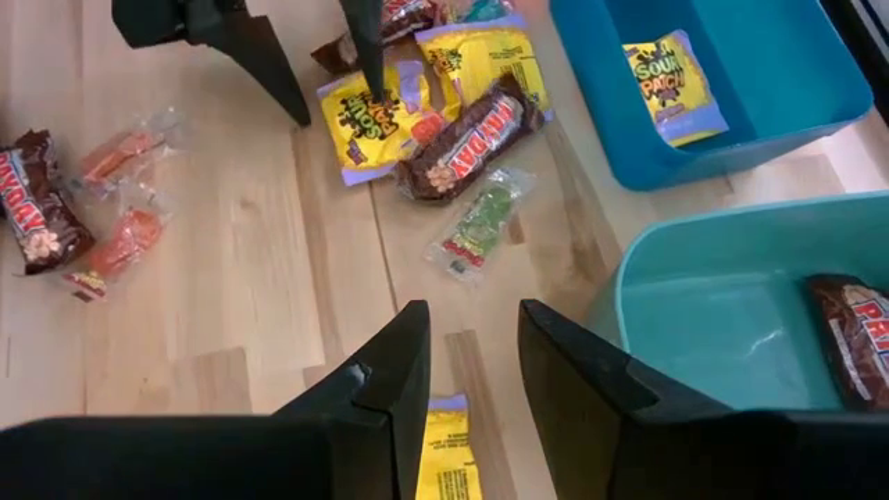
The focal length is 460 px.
To get to the yellow packet in this view, which way must the brown bar slide, left or right?
Left.

Should the yellow packet go down or up in the frame in order to reach the brown bar?
Down.

